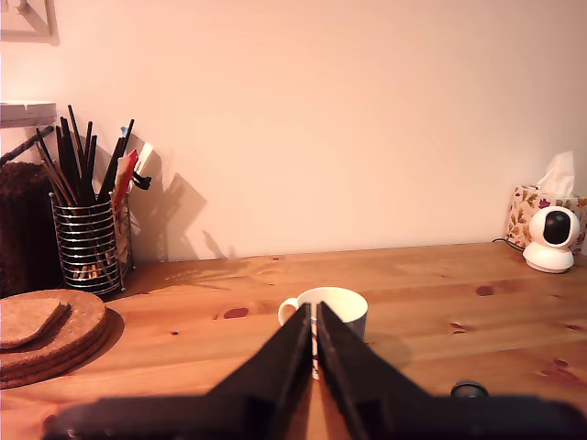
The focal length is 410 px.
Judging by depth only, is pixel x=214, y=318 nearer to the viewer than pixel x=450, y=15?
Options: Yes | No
Yes
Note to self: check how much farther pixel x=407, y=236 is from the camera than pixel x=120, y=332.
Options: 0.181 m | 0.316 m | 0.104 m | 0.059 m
0.316 m
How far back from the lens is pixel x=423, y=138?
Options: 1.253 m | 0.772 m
0.772 m
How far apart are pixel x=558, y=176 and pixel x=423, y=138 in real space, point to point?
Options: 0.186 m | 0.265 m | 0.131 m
0.265 m
